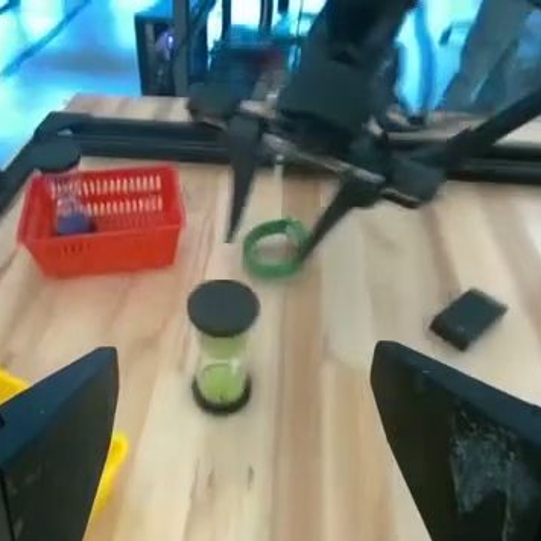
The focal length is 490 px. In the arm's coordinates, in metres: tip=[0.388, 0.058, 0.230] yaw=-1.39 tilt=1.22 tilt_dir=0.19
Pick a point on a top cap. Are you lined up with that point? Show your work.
Top cap: at (222, 303)
Where the gripper would land if lowered vertically: below the image
Error right in the image ≈ -0.004 m
Error up in the image ≈ 0.163 m
Image right, in the arm's axes = (cos(yaw), sin(yaw)) = (cos(-1.39), sin(-1.39)) = (0.180, -0.984)
Image up, in the arm's axes = (-sin(yaw), cos(yaw)) = (0.984, 0.180)
Move = error right · image right + error up · image up = -0.004 · (0.180, -0.984) + 0.163 · (0.984, 0.180) = (0.160, 0.033) m
Target = tip + move = (0.388, 0.058) + (0.160, 0.033) = (0.548, 0.091) m
Length of the move = √(0.160² + 0.033²) = 0.163 m
Lined up (within 0.02 m)? 0.163 ≥ 0.02, so no
